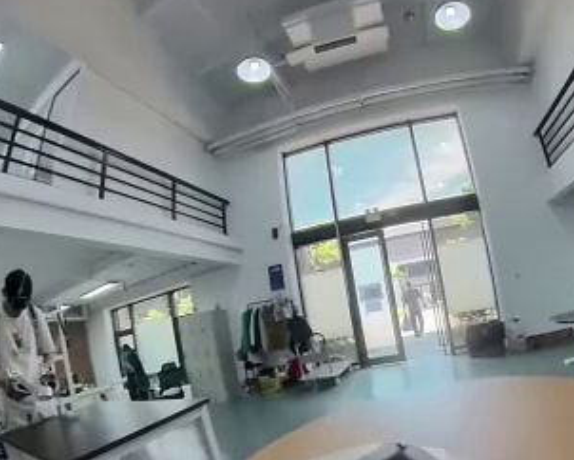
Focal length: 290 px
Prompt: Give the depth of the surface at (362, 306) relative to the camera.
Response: 437.6 cm

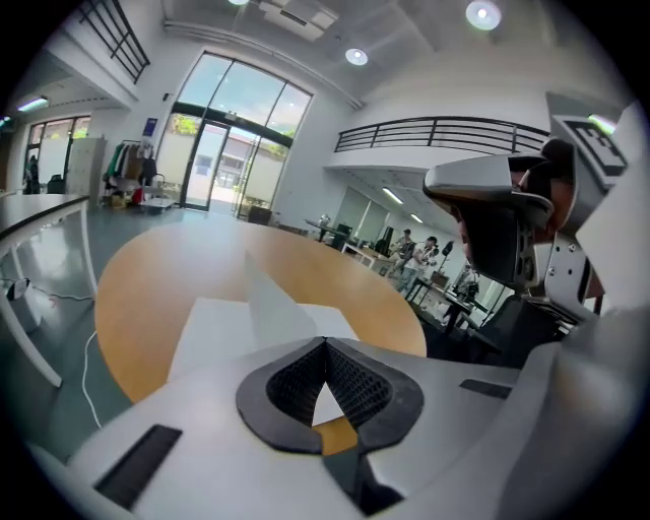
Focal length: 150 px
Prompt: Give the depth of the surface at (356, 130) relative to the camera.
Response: 323.0 cm

